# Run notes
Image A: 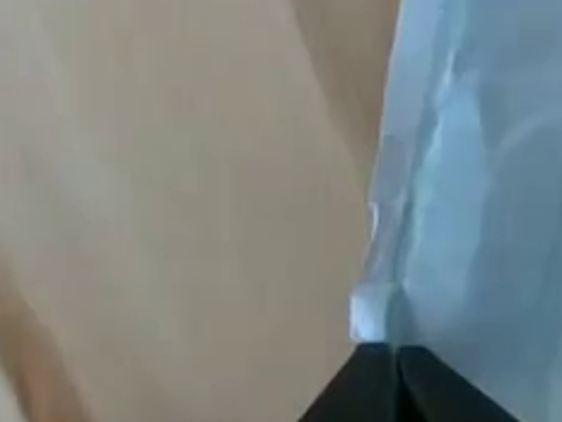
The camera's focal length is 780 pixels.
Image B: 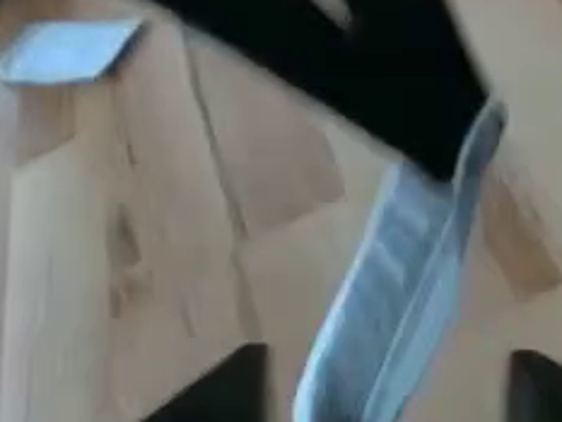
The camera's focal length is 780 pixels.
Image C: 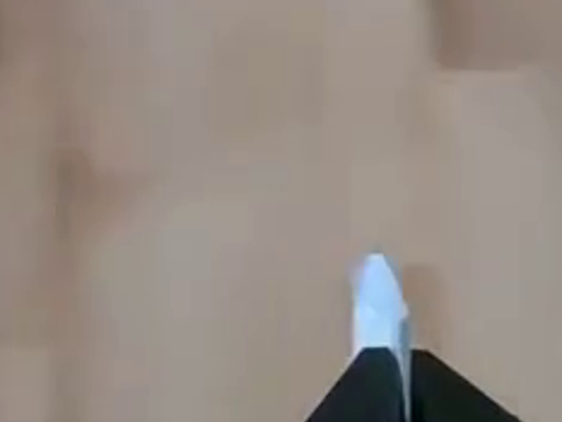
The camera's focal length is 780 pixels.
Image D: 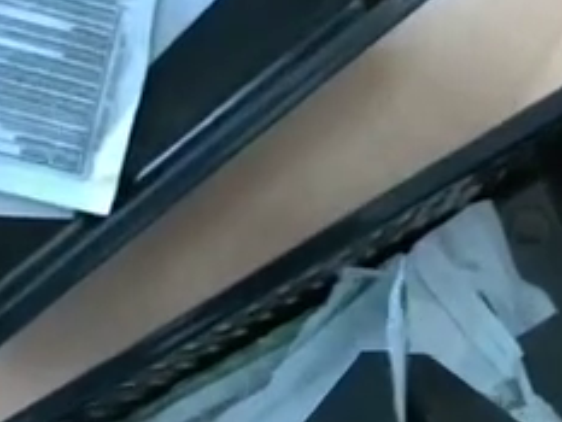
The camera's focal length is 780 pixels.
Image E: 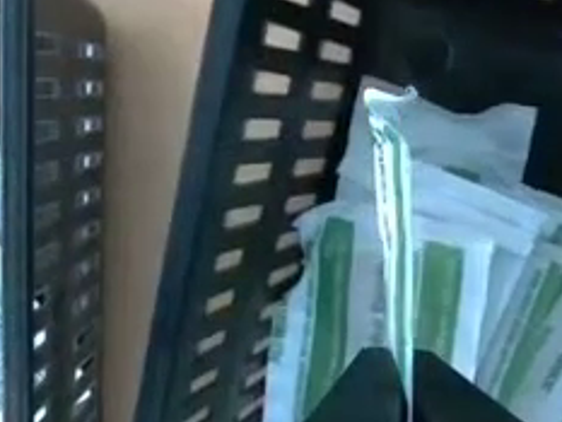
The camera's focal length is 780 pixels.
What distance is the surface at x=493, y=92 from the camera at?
5.8 in
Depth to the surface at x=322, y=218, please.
5.6 in
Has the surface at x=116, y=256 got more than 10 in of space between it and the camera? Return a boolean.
false
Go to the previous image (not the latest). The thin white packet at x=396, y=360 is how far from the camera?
3.9 in
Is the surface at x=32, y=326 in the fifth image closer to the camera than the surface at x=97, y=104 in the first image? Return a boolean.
true
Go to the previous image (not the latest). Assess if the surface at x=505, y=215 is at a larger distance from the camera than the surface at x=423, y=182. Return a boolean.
true
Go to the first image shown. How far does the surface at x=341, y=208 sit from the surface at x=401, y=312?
1.9 in
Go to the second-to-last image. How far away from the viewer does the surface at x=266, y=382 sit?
7.0 in
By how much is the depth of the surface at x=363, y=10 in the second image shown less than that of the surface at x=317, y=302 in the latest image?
2.7 in
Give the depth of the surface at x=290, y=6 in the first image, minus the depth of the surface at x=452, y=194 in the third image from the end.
-4.1 in
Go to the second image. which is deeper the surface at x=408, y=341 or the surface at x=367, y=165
the surface at x=367, y=165
